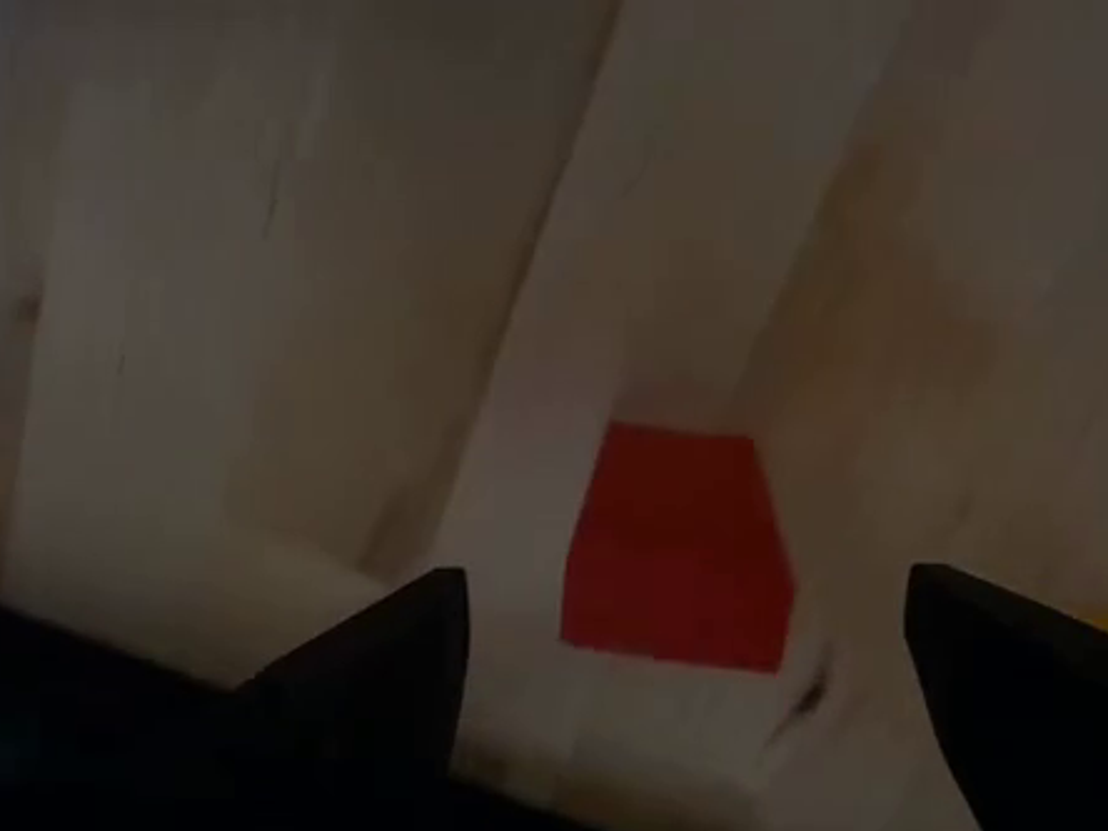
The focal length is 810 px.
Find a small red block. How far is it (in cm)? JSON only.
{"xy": [677, 545], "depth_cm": 11.7}
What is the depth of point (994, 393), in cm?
15.9
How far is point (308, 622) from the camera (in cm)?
18.9
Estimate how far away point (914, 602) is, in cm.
10.4
